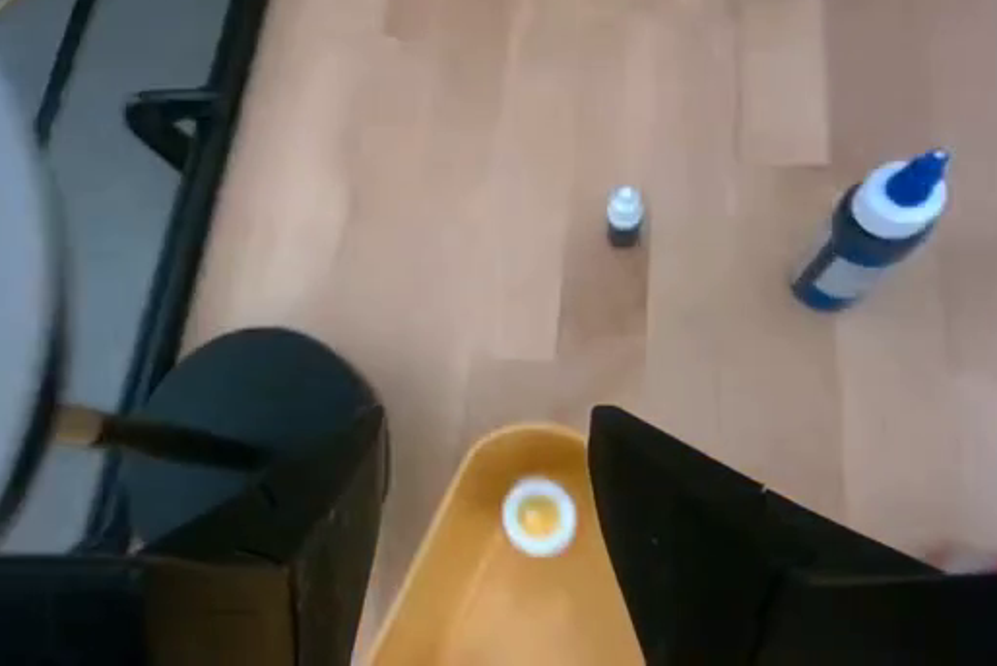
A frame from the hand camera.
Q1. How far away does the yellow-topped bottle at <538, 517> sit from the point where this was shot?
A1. 22.9 cm.

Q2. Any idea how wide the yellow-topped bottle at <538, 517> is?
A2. 2.7 cm.

